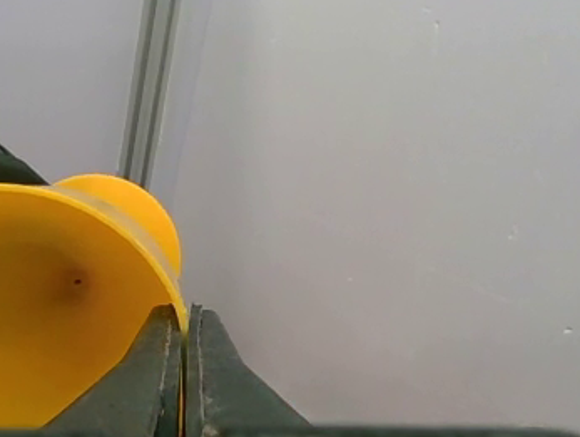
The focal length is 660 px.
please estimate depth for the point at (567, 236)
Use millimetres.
Approx. 559 millimetres
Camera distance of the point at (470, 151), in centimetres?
Approx. 58.9 centimetres
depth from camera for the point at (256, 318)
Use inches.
Approx. 29.0 inches
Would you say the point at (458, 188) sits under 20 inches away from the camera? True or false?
False
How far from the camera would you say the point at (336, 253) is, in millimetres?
Approx. 670 millimetres
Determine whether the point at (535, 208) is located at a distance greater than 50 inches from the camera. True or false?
False
